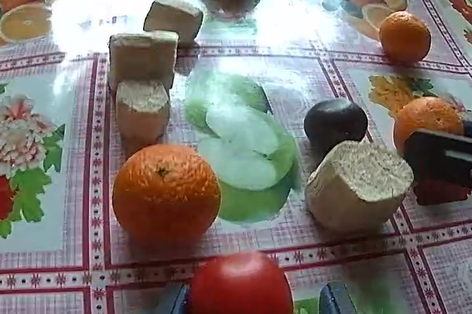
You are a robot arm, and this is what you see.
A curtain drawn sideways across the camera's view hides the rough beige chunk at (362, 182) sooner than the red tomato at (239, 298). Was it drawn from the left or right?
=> right
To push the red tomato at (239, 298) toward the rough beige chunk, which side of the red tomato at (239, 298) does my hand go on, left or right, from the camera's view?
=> left
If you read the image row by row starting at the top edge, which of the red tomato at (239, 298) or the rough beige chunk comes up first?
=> the rough beige chunk
